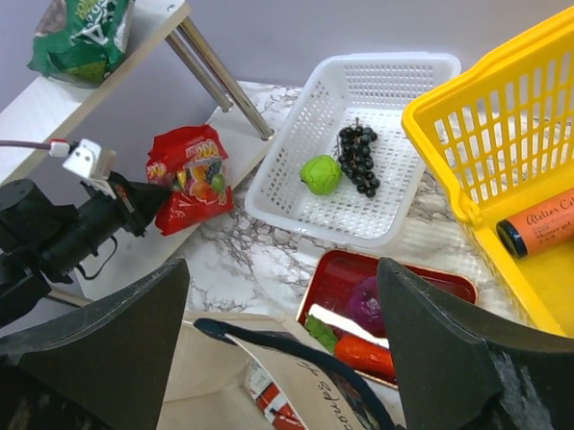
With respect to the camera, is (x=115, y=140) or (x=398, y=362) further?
(x=115, y=140)

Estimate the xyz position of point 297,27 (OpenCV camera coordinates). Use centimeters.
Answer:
(1.9, -35.6, 71.5)

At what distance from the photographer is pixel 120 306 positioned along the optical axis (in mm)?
98

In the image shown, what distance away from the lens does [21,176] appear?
505mm

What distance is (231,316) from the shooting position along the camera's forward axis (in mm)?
450

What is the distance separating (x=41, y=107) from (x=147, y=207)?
0.207 meters

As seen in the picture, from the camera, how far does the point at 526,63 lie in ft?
1.243

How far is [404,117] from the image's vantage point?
392mm

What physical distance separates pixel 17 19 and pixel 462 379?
0.852m

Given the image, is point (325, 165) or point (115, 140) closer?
point (325, 165)

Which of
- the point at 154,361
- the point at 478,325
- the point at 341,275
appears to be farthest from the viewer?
the point at 341,275

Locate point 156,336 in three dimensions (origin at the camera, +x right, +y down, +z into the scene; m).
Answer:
(-0.040, 0.037, 0.116)

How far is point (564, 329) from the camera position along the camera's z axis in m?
0.435

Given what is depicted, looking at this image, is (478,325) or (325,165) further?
(325,165)

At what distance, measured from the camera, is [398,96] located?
69.0cm

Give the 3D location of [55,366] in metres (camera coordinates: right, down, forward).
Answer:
(-0.042, 0.027, 0.068)

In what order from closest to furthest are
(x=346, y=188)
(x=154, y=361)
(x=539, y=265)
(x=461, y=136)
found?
(x=154, y=361) → (x=461, y=136) → (x=539, y=265) → (x=346, y=188)

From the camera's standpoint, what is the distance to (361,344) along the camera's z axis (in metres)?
0.507

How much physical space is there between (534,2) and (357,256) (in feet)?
1.329

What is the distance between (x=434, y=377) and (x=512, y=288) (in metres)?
0.239

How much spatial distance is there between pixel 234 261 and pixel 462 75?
0.492 metres

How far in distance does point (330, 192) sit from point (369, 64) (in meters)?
0.239

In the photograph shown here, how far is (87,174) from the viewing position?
45.3 cm
